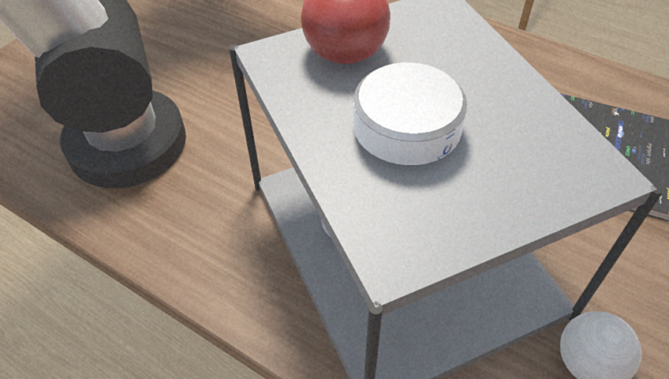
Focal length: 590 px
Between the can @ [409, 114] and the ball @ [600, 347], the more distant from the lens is the ball.
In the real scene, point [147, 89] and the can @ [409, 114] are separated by 0.315 metres, point to point.
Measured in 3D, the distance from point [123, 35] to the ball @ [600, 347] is 0.535 metres.
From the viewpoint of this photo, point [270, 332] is 0.580 metres away.
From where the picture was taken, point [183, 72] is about 0.827 metres away.
